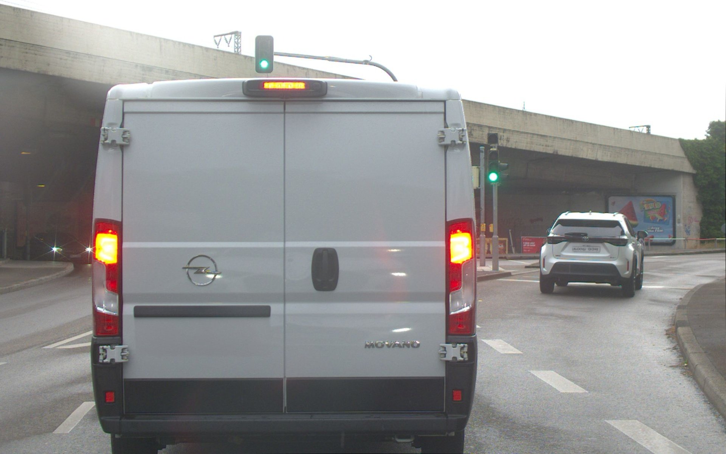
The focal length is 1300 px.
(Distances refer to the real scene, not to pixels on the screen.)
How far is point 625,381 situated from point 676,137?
194 feet

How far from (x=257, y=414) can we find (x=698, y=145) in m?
67.5

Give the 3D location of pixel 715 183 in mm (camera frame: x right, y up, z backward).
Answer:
(19985, 2179, -72983)

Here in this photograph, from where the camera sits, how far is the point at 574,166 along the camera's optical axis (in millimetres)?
65946

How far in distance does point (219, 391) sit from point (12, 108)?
3437 centimetres

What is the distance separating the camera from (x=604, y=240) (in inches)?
927

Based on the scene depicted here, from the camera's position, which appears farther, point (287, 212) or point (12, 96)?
point (12, 96)

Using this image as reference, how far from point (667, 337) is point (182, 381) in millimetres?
10621

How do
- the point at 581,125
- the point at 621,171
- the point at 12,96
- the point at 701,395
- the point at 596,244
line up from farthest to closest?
the point at 621,171
the point at 581,125
the point at 12,96
the point at 596,244
the point at 701,395

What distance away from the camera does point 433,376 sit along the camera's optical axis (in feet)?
21.7

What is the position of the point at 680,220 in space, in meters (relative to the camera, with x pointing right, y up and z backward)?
(17.68, 0.09, -71.59)

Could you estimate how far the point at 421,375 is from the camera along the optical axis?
673 cm

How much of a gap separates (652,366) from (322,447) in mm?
7078

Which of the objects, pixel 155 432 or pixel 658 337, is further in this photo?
pixel 658 337

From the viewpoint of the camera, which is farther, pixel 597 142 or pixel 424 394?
pixel 597 142

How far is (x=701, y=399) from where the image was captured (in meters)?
10.9

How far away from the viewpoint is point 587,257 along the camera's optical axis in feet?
77.5

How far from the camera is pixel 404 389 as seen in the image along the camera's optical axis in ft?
21.8

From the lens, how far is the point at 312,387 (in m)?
6.65

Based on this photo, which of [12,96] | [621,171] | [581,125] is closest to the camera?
[12,96]

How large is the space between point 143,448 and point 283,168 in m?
1.67

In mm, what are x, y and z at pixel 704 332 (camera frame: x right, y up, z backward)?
(4130, -1315, -15573)

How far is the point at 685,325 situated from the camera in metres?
17.7
